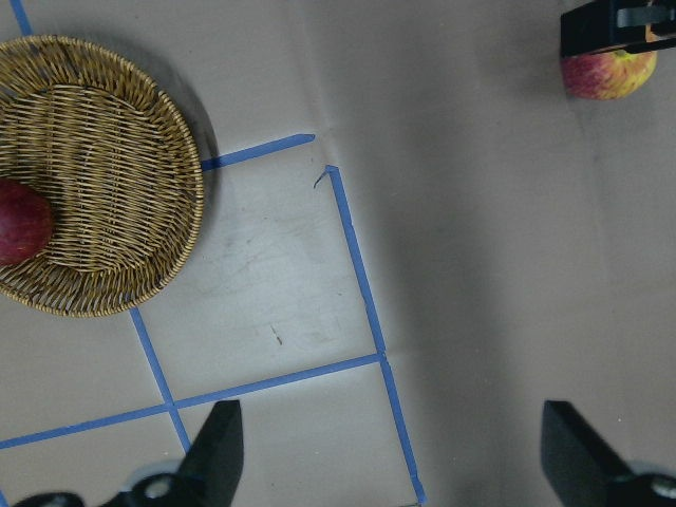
[INFO] the spot at pixel (295, 128) distance to camera: 46.6 cm.
[INFO] the spot at pixel (623, 123) depth value: 46.0 cm.
[INFO] camera range to the spot at pixel (596, 158): 46.7 cm.
